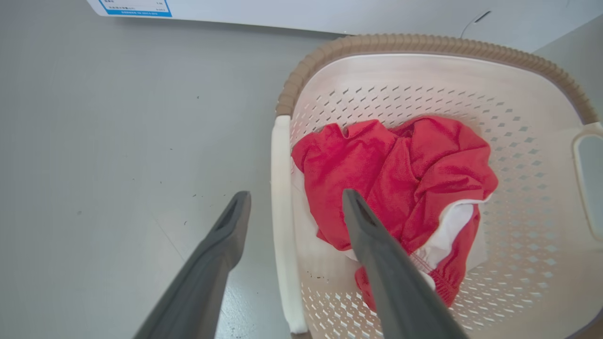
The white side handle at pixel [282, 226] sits 10.7 centimeters from the camera.
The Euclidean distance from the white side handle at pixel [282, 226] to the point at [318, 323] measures 13.6 centimeters.
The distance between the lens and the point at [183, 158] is 26.9 centimeters.
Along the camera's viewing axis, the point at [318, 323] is 19.1 centimeters out.
